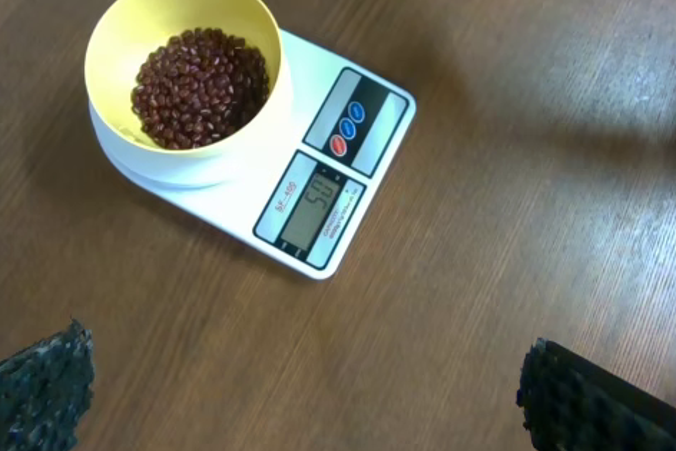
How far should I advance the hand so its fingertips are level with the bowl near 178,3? About 26.2 cm
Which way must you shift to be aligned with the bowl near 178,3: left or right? Left
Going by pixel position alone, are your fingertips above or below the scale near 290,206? Below
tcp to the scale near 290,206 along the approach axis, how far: About 21.5 cm
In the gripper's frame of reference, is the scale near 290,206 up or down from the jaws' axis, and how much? Down: 7.4 cm
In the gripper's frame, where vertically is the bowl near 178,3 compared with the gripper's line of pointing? Up: 5.3 cm
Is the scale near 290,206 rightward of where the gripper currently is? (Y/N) N
